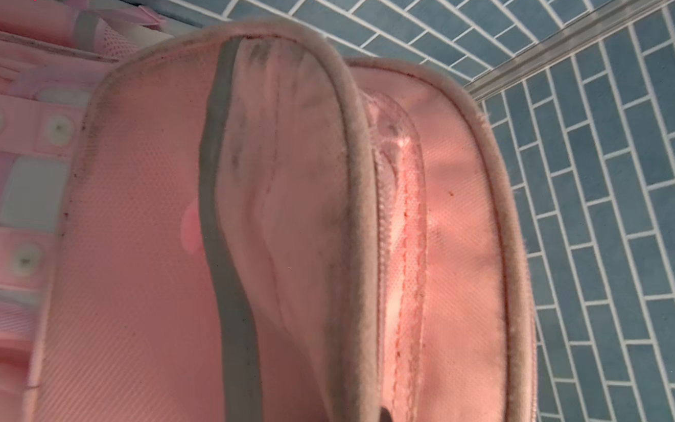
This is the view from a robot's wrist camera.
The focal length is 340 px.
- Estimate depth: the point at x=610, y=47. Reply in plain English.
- Estimated at 0.536 m.
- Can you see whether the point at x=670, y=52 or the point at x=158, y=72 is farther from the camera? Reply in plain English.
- The point at x=670, y=52 is more distant.
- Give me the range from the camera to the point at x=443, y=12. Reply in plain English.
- Looks like 0.469 m.
